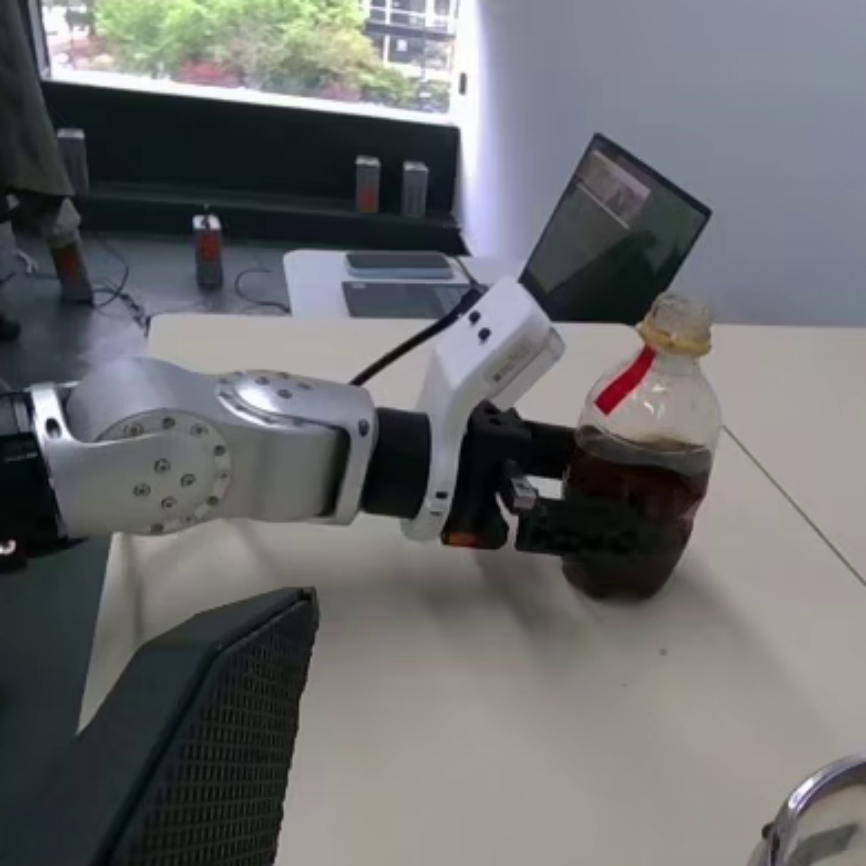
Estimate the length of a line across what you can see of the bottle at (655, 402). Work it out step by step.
Real span ≈ 14.4 cm
Edge pixels: (609, 596), (681, 296)
Span in pixels = √((681 − 609)² + (596 − 296)²) = 309 px
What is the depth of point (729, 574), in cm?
45.9
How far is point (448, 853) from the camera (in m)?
0.30
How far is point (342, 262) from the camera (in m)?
1.11
